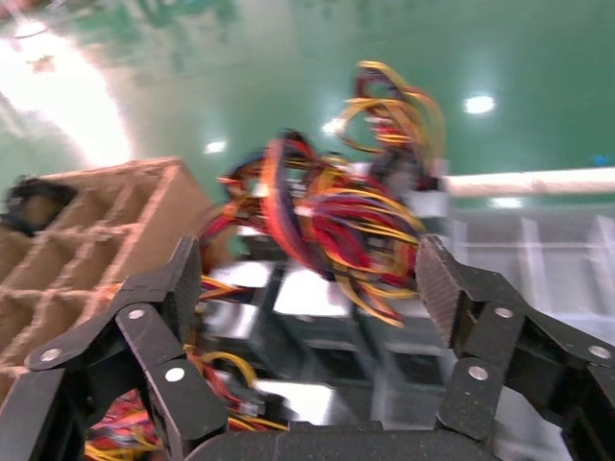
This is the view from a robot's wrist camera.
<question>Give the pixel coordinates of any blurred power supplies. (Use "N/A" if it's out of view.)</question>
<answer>(312, 298)</answer>
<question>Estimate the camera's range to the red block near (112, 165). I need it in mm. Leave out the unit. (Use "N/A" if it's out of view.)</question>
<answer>N/A</answer>
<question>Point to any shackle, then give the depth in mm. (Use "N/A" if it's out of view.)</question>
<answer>N/A</answer>
